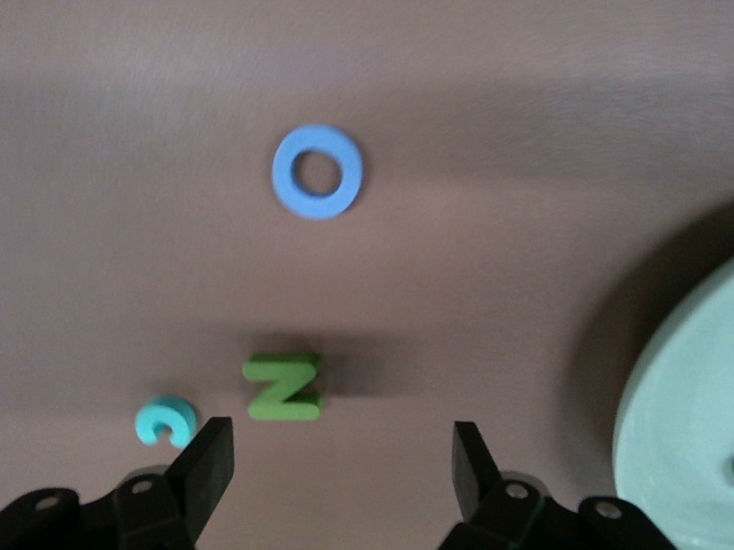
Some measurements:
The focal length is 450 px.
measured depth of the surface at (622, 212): 0.171 metres
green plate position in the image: (689, 435)
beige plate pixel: no beige plate in this image
